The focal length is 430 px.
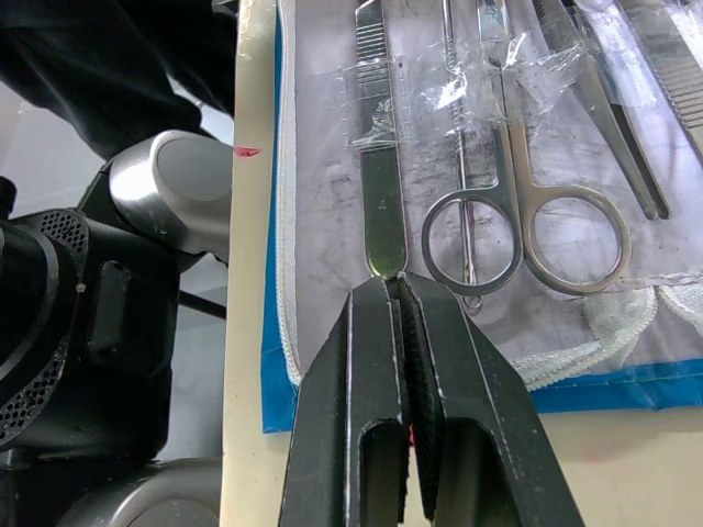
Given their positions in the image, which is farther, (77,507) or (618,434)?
(77,507)

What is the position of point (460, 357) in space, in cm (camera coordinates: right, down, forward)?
(1.7, 1.5, 6.8)

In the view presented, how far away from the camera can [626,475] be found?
83 mm

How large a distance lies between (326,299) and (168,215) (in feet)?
0.69

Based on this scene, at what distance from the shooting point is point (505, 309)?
10.2cm

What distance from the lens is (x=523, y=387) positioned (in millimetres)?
68

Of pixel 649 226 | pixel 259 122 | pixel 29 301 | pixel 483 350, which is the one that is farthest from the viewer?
pixel 29 301

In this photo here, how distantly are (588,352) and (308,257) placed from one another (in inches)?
2.71

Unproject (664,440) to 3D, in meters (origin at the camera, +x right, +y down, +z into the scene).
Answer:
(0.062, 0.035, 0.084)

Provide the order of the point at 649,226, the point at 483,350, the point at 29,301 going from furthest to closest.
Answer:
1. the point at 29,301
2. the point at 649,226
3. the point at 483,350

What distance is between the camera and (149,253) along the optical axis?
26.2 centimetres

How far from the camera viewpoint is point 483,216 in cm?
11.3

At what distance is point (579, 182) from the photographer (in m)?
0.11

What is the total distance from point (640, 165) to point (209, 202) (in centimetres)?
25.2

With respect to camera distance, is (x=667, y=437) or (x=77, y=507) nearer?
(x=667, y=437)

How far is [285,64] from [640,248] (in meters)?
0.12

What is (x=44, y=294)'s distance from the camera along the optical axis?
0.19 meters

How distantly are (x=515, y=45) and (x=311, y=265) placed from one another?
90 mm

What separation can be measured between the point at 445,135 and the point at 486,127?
0.44 inches

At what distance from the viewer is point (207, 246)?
11.77 inches

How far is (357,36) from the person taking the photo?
14.7 cm

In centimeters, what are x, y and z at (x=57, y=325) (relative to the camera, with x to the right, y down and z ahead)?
(-13.1, 2.9, 19.2)

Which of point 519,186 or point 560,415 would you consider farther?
point 519,186
